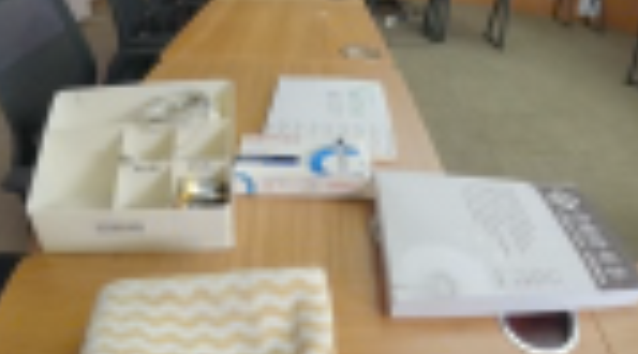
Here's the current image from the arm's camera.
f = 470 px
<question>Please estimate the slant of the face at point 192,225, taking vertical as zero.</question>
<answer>~3°</answer>
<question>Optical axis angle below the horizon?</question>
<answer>~33°</answer>
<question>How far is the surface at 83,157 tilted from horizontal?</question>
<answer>~68°</answer>
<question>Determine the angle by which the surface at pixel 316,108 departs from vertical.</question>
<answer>~90°</answer>
